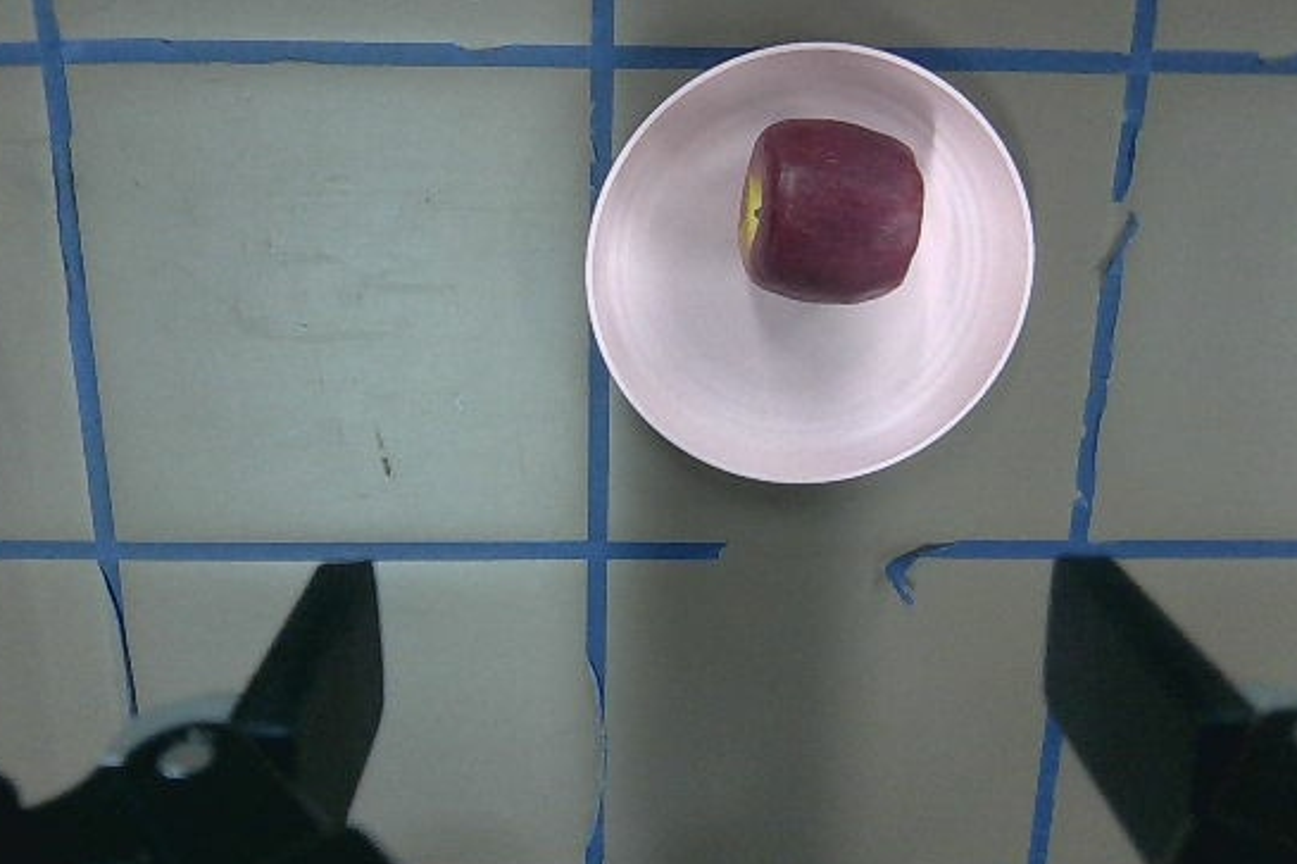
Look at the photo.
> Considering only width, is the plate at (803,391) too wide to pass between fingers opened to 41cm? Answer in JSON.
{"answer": false}
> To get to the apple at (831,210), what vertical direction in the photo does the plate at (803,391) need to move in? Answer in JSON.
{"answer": "up"}
